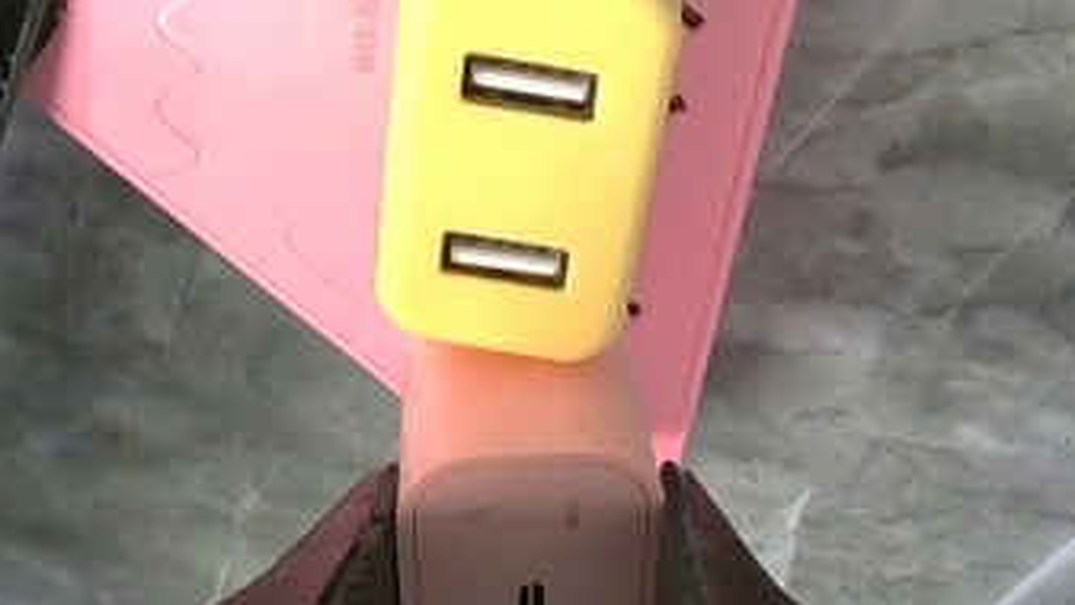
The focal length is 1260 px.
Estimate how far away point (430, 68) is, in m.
0.119
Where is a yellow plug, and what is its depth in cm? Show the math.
Pixel: (535, 49)
Endpoints: (390, 133), (654, 161)
Size in the image = sqrt((654 - 390)^2 + (161 - 133)^2) = 265 px
Actual size ≈ 2.6 cm
Distance from the camera = focal length * actual size / size in the image = 1260 * 2.6 / 265 = 12.4 cm
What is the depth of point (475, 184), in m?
0.126
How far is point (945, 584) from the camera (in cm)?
21.8
